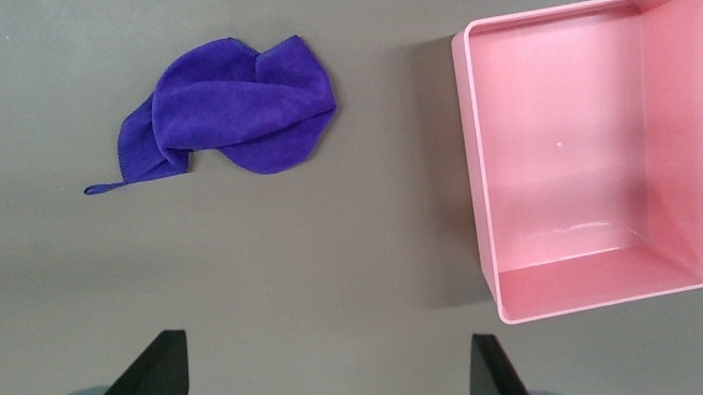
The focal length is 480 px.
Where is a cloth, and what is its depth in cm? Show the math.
Position in the image: (261, 109)
Edge pixels: (124, 120), (333, 96)
Apparent span = √((333 - 124)² + (120 - 96)²) = 210 px
Real span ≈ 23.4 cm
Depth = focal length · real span / apparent span = 480 · 23.4 / 210 = 53.5 cm
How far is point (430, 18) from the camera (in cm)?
54.0
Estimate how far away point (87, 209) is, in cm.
57.2
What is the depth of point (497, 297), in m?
0.52
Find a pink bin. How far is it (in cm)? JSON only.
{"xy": [588, 96], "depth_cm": 56.8}
